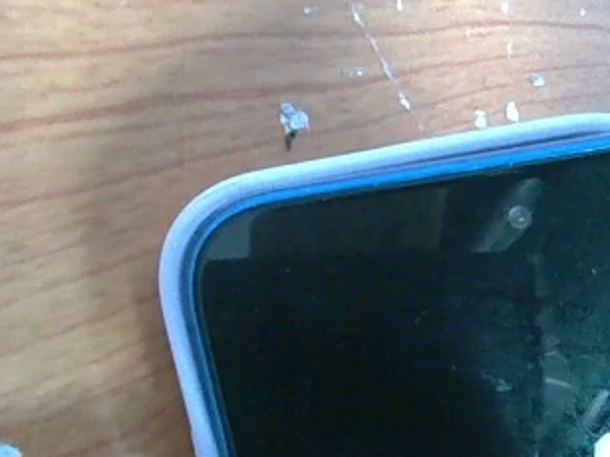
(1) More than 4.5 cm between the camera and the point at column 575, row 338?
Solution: Yes.
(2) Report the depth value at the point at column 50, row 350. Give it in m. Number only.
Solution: 0.101
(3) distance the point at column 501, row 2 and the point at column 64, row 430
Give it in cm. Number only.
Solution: 12.7
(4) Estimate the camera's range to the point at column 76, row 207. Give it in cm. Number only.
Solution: 10.5
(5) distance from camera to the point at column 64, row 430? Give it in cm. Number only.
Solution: 10.1
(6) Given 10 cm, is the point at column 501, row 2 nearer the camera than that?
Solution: No.
